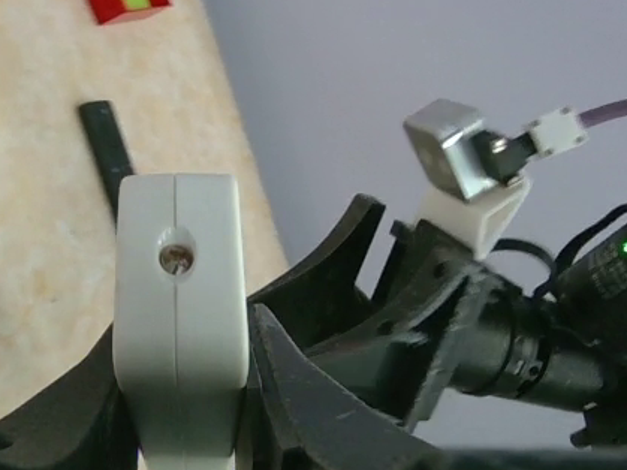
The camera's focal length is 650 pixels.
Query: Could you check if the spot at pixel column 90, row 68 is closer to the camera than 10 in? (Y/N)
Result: N.
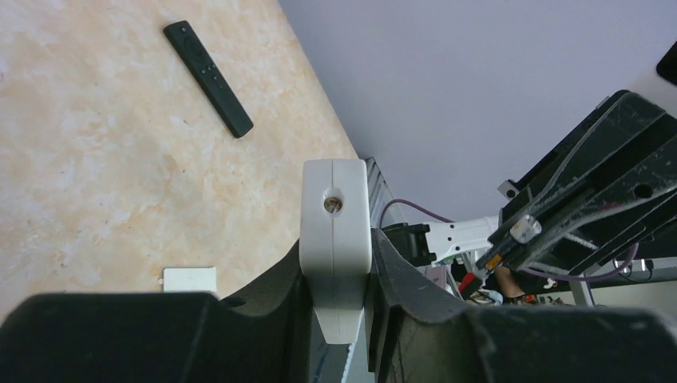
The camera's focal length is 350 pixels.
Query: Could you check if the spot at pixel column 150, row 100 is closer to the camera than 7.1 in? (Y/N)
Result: N.
